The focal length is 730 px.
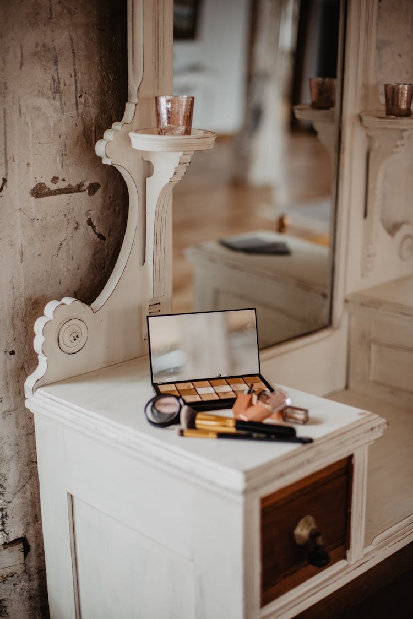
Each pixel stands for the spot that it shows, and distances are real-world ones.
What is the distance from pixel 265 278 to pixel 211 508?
1.38m

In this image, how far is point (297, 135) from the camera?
730 centimetres

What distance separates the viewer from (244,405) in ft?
4.35

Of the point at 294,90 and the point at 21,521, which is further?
the point at 294,90

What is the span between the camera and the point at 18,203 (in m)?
1.45

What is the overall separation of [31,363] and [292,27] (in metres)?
5.00

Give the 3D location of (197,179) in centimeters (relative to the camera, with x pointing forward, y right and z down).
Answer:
(704, -8, -125)

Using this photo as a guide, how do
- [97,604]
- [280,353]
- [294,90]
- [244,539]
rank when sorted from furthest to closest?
[294,90]
[280,353]
[97,604]
[244,539]

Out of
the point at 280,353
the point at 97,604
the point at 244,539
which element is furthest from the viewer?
the point at 280,353

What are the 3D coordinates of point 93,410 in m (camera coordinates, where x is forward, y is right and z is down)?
(1.38, -0.21, 0.19)

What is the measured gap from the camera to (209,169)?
756cm

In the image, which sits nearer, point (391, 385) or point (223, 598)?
point (223, 598)

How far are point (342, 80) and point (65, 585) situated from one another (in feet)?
4.91

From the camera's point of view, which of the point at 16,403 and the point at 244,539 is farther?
the point at 16,403

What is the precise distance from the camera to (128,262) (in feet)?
5.24

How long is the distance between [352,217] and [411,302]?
30 centimetres

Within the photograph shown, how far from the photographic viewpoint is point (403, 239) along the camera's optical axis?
2.37m

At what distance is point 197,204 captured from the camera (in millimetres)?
5836

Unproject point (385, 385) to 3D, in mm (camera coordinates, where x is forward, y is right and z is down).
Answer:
(2191, 537, 228)

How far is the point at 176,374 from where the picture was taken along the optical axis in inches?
58.6

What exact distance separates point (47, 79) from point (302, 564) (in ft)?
3.41

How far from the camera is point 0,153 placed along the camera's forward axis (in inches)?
55.1

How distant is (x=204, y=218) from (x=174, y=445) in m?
4.08
